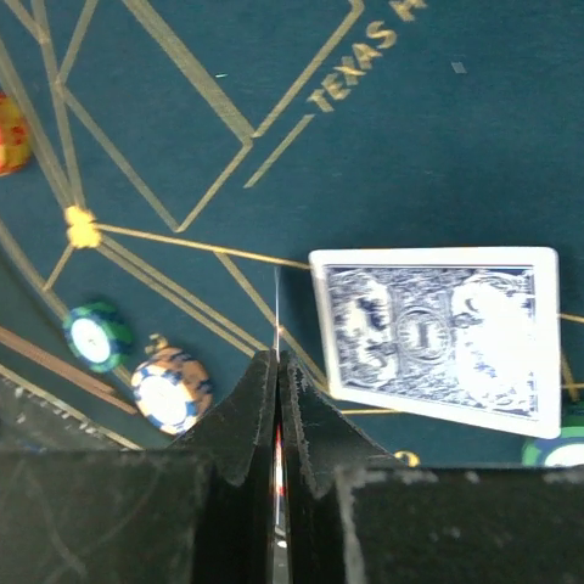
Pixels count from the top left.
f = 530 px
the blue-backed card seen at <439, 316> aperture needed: 8.8 centimeters
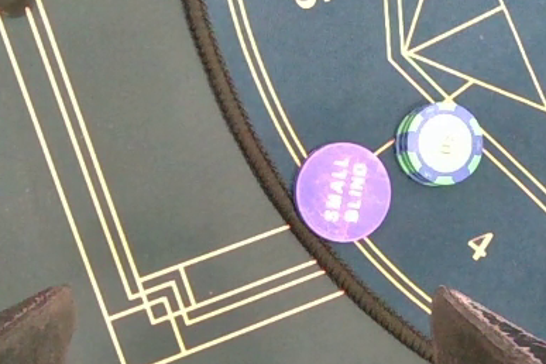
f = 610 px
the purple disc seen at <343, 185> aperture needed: 4.6 centimeters
